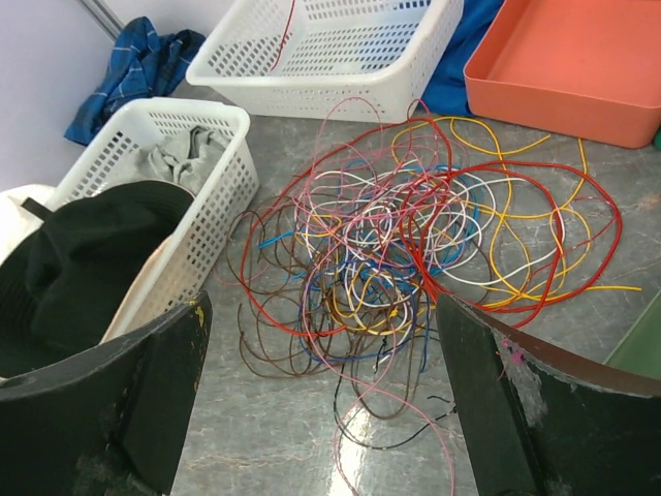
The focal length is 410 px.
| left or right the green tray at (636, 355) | right |
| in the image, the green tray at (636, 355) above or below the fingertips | below |
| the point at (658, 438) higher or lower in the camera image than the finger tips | lower |
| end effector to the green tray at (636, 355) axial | 5 cm |
